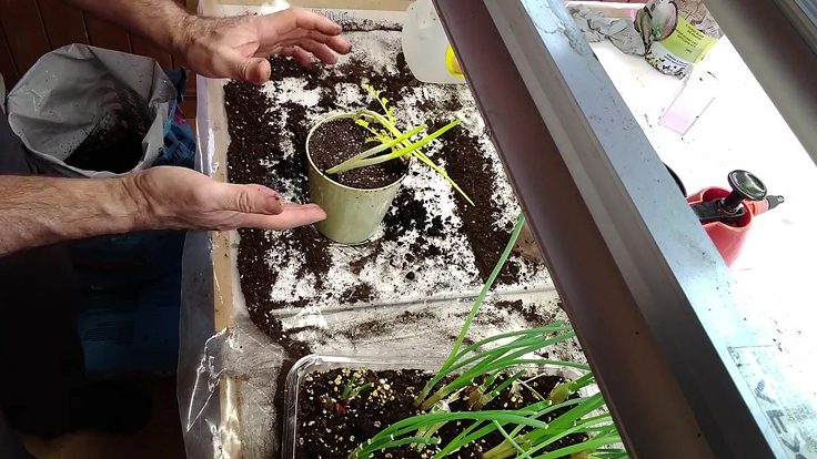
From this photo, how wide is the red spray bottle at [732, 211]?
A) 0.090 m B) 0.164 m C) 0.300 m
A)

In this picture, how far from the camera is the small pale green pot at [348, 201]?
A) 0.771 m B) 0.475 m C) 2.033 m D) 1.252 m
A)

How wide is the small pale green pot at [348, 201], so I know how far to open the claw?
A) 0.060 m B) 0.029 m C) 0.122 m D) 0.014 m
C)

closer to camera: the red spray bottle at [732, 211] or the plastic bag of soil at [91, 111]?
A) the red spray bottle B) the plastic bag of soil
A)

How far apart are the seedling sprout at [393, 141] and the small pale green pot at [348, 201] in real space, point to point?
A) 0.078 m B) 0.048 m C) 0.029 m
A)

